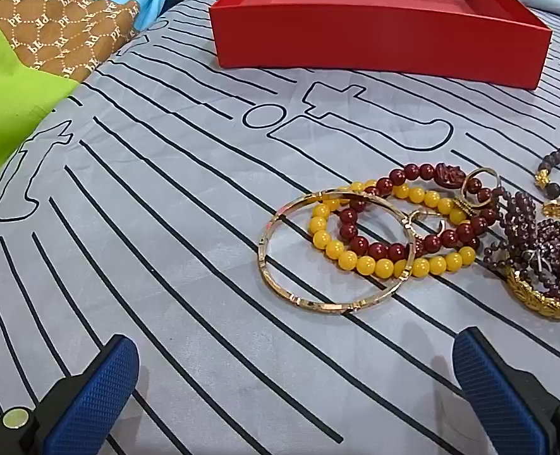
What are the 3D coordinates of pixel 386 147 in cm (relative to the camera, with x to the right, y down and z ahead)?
(5.6, -4.2, 19.5)

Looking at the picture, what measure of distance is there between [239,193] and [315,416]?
0.107m

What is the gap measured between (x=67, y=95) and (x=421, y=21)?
294 millimetres

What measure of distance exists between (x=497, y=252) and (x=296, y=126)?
0.419 feet

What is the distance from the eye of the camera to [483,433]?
0.101 meters

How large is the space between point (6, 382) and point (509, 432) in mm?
176

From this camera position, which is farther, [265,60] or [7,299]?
[265,60]

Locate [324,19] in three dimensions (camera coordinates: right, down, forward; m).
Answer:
(0.028, -0.136, 0.228)

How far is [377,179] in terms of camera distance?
0.600 feet

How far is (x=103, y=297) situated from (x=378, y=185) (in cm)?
12.8

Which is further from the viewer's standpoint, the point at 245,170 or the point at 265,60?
the point at 265,60

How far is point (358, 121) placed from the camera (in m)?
0.212

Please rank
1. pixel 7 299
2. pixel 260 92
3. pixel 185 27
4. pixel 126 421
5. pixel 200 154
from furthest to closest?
pixel 185 27 > pixel 260 92 > pixel 200 154 > pixel 7 299 > pixel 126 421

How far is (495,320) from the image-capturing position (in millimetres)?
128

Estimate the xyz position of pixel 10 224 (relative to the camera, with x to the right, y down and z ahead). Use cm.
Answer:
(-15.3, -0.1, 18.2)

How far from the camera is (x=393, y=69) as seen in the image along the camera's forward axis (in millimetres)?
248

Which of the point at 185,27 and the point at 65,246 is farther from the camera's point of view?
the point at 185,27

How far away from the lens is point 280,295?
0.144 metres

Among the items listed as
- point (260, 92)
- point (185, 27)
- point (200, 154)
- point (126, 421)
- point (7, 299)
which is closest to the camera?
point (126, 421)

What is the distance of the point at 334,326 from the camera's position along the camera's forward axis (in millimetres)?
135

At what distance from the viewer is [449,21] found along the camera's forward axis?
21.3 centimetres

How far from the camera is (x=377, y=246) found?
0.150 metres

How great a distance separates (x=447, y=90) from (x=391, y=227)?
129 millimetres
